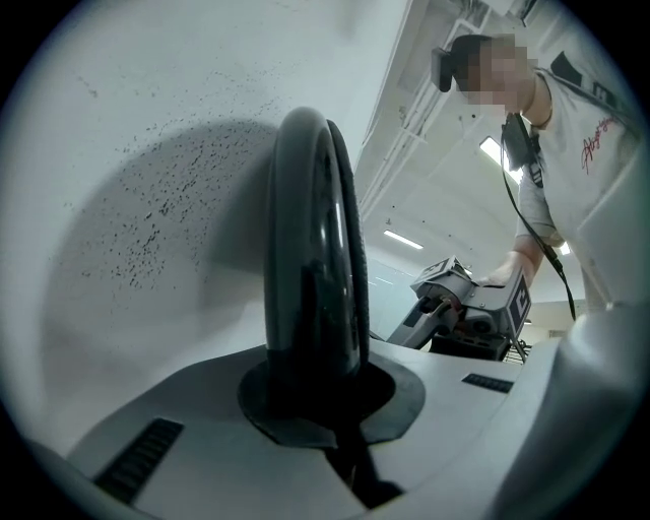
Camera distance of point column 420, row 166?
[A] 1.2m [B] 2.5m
[B] 2.5m
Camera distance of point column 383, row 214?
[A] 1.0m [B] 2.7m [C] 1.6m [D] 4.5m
[D] 4.5m
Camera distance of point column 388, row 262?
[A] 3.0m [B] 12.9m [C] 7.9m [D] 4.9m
[D] 4.9m
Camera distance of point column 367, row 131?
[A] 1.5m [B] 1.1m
[B] 1.1m
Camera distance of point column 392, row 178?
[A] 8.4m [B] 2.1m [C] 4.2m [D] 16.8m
[B] 2.1m
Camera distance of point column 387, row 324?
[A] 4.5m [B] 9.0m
[A] 4.5m
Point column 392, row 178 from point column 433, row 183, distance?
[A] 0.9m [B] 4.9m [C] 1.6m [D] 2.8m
[C] 1.6m
